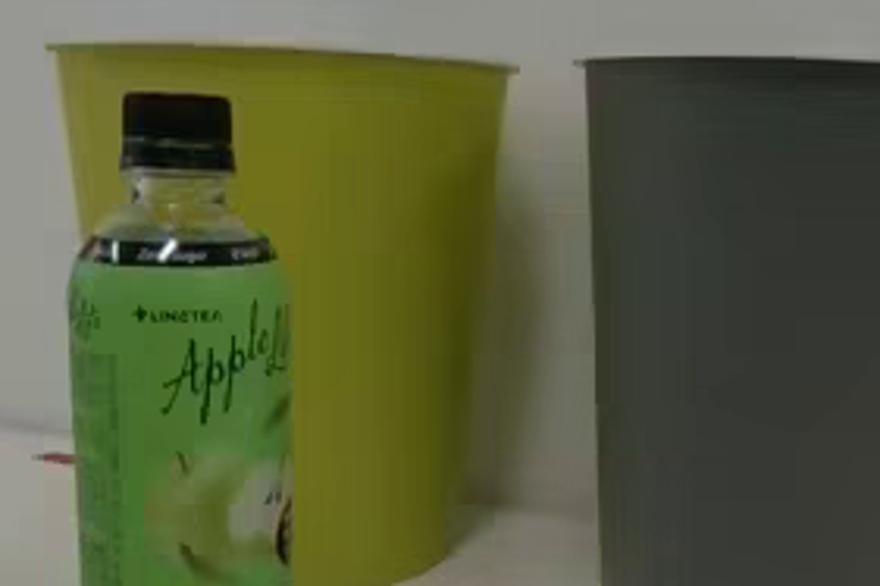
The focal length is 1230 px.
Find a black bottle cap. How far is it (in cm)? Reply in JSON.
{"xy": [151, 130], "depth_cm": 33.5}
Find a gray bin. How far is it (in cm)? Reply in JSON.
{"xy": [825, 368], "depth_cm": 41.4}
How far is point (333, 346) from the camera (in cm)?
50.5
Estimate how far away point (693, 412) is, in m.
0.437
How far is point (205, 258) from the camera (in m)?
0.336
